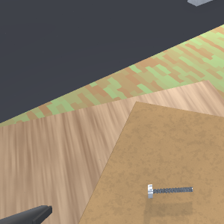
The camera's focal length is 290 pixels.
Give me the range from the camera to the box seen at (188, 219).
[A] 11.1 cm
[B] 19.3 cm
B
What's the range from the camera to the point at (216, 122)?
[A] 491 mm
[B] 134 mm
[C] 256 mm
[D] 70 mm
C
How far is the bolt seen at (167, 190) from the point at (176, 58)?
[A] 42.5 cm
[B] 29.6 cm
B
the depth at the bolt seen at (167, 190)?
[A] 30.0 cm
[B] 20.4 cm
B
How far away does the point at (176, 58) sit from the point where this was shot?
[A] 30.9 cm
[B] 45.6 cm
B
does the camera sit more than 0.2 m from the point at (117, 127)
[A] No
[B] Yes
B
